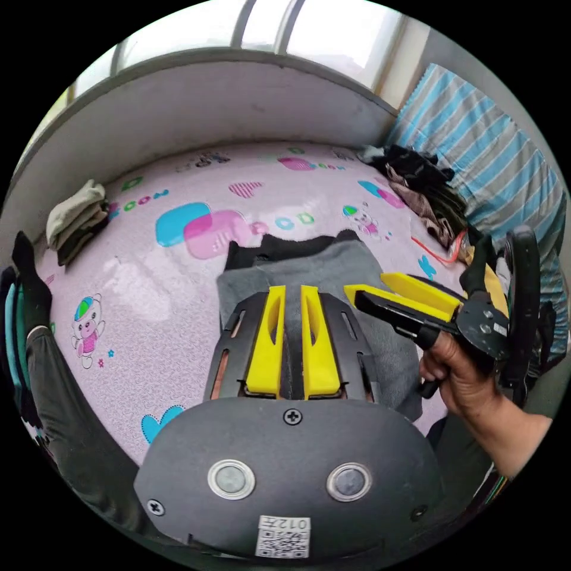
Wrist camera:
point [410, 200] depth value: 536 millimetres.
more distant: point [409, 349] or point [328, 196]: Point [328, 196].
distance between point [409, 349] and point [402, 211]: 582 millimetres.
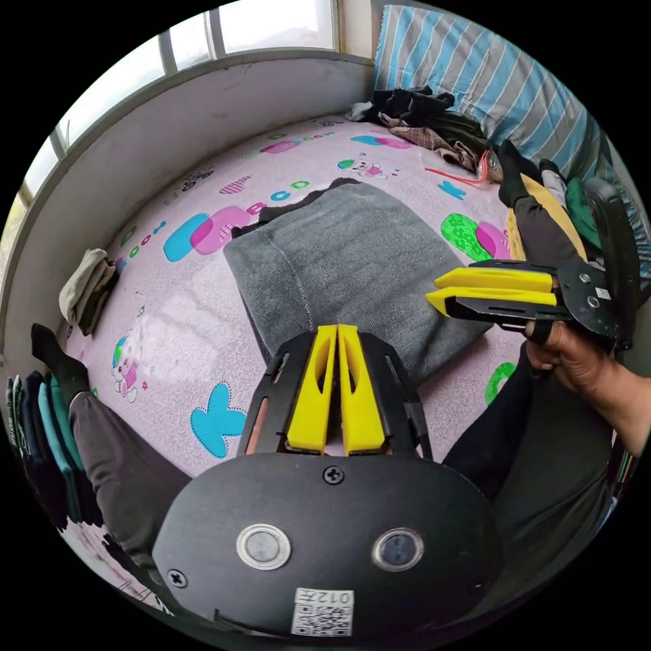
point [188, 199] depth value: 381 millimetres.
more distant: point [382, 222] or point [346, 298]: Point [382, 222].
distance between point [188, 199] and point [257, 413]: 634 millimetres.
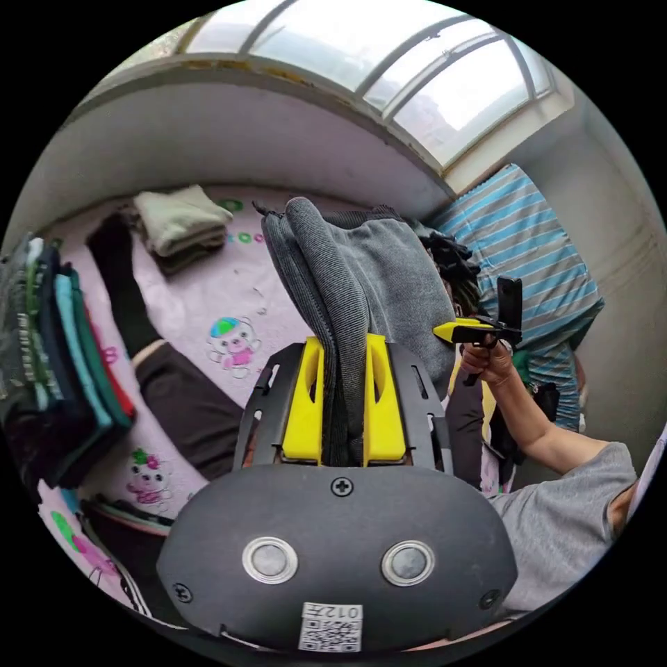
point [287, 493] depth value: 44 millimetres.
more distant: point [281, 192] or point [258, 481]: Point [281, 192].
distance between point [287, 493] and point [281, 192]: 932 millimetres.
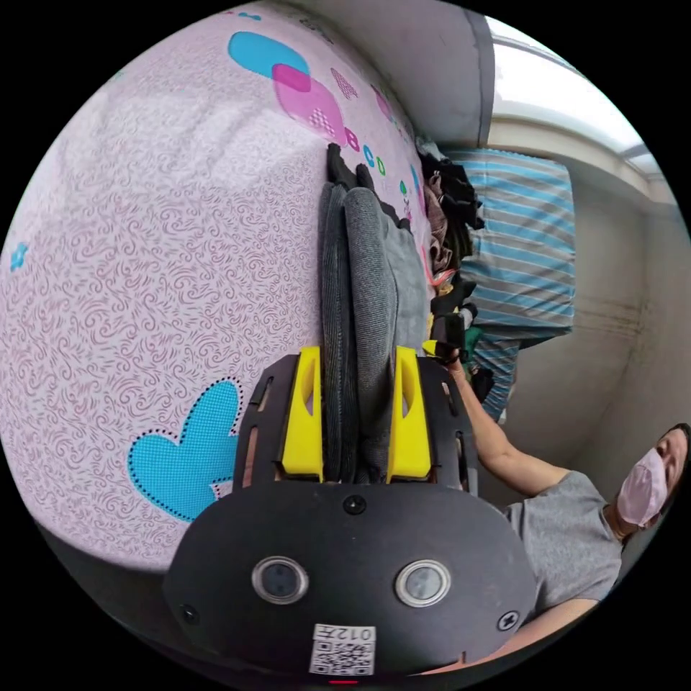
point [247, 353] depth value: 120 millimetres.
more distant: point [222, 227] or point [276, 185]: Point [276, 185].
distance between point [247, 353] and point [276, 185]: 127 millimetres.
